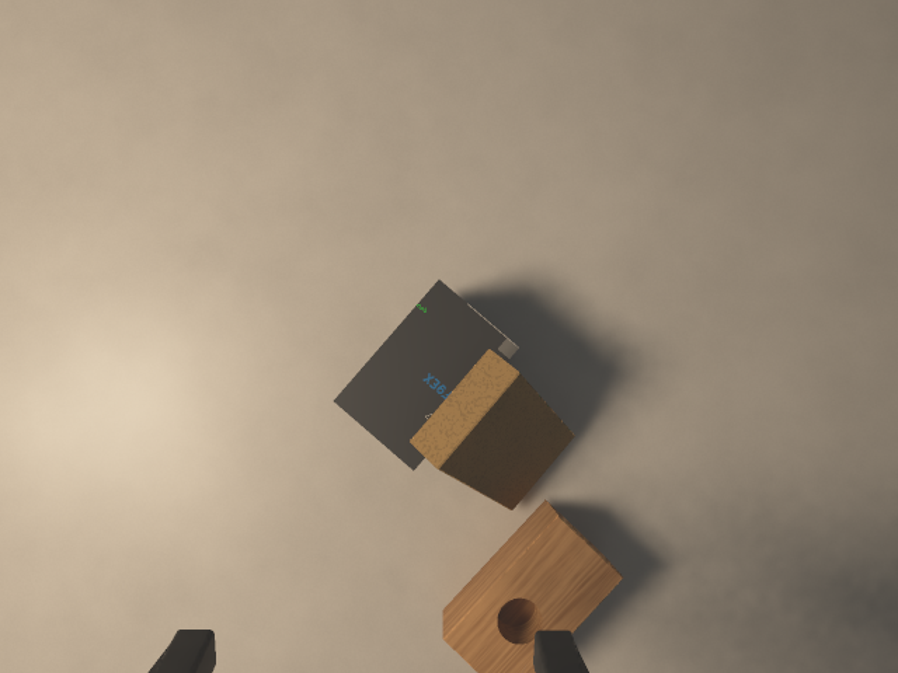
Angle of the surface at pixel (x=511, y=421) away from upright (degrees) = 32°
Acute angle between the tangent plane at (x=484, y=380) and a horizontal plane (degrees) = 32°
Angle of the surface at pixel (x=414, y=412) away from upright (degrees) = 90°
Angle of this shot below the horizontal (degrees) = 87°
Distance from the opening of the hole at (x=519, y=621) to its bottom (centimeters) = 2 centimetres
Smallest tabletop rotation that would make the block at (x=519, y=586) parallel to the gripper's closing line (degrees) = 47°
